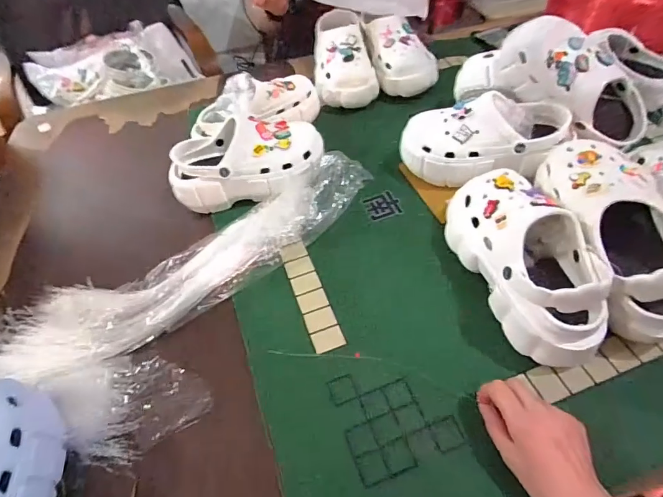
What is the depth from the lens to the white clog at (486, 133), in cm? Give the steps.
Opposite edges: (399, 147), (571, 127)
True span across the line of sight ≈ 26.7 cm
Span in pixels = sqrt((571 - 399)^2 + (147 - 127)^2) = 173 px
Focal length ≈ 400 px
Distance from the camera = focal length * true span / span in pixels = 400 * 26.7 / 173 = 61.7 cm
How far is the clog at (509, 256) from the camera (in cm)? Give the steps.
Opposite edges: (477, 175), (592, 357)
True span across the line of sight ≈ 26.7 cm
Span in pixels = sqrt((592 - 477)^2 + (357 - 175)^2) = 215 px
Distance from the camera = focal length * true span / span in pixels = 400 * 26.7 / 215 = 49.7 cm
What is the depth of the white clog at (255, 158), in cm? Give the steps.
Opposite edges: (174, 197), (317, 129)
True span across the line of sight ≈ 25.8 cm
Span in pixels = sqrt((317 - 174)^2 + (197 - 129)^2) = 158 px
Distance from the camera = focal length * true span / span in pixels = 400 * 25.8 / 158 = 65.3 cm
